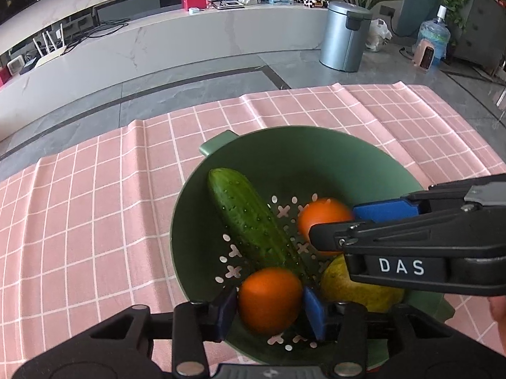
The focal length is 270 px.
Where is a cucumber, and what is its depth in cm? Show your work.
Pixel: (264, 243)
Endpoints: (237, 242), (276, 218)
Size in pixels = sqrt((276 - 237)^2 + (242 - 218)^2) = 46 px
Real size ≈ 3.3 cm
Depth = focal length * real size / size in pixels = 270 * 3.3 / 46 = 19.4 cm
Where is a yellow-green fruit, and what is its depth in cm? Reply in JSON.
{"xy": [338, 287], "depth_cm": 17.5}
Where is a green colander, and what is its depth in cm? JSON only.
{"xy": [292, 165], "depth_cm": 24.2}
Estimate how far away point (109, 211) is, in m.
0.26
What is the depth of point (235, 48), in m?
1.27
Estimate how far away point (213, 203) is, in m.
0.20
